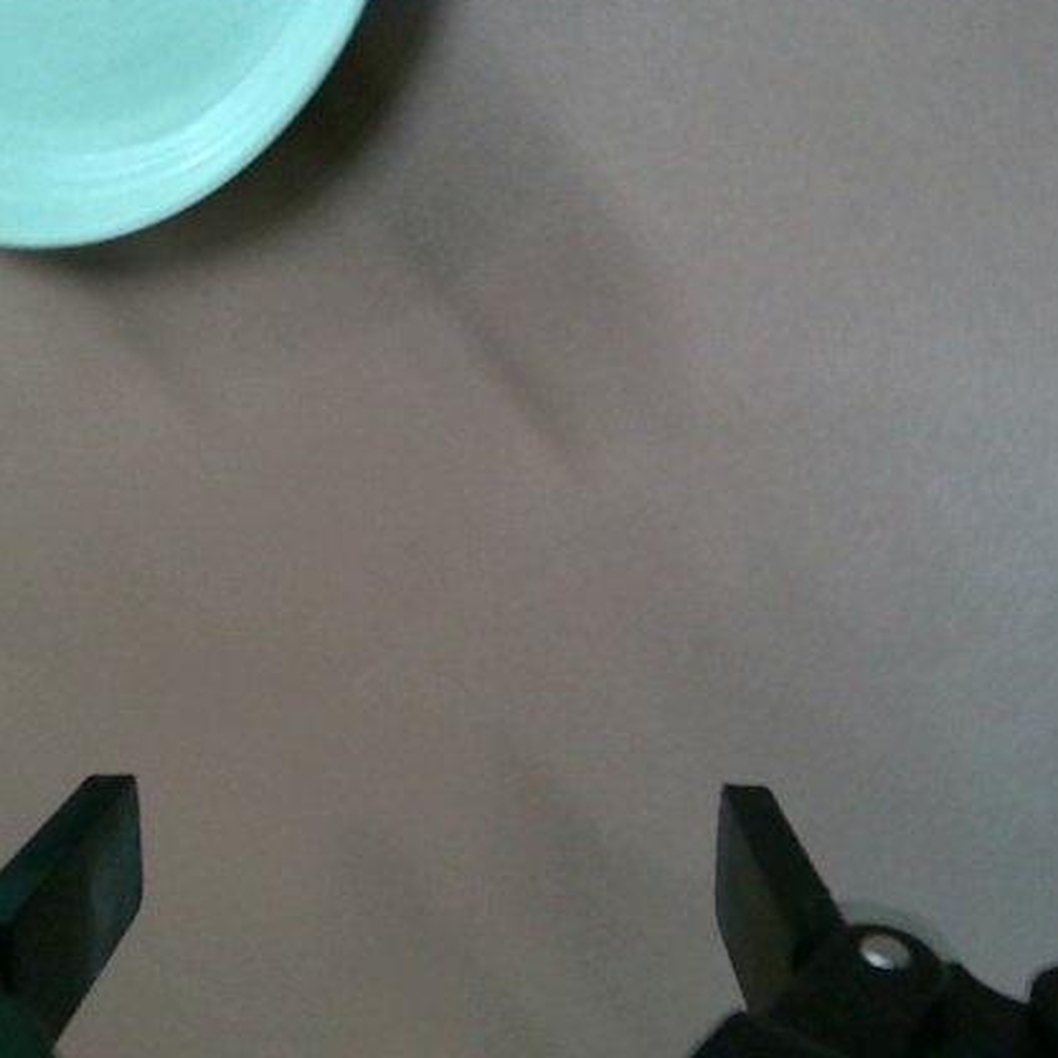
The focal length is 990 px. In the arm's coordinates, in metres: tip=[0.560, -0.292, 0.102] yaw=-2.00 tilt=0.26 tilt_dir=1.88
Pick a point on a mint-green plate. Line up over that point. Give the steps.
Mint-green plate: at (3, 95)
Spot straight below the gripper: (531, 586)
Gap right in the image ≈ -0.136 m
Gap up in the image ≈ 0.130 m
Image right, in the arm's axes = (cos(yaw), sin(yaw)) = (cos(-2.00), sin(-2.00)) = (-0.416, -0.909)
Image up, in the arm's axes = (-sin(yaw), cos(yaw)) = (0.909, -0.416)
Move = gap right × image right + gap up × image up = -0.136 × (-0.416, -0.909) + 0.130 × (0.909, -0.416) = (0.175, 0.070) m
Target = tip + move = (0.560, -0.292) + (0.175, 0.070) = (0.735, -0.222) m
Length of the move = √(0.175² + 0.070²) = 0.188 m
Already lined up (within 0.02 m)? 0.188 ≥ 0.02, so no
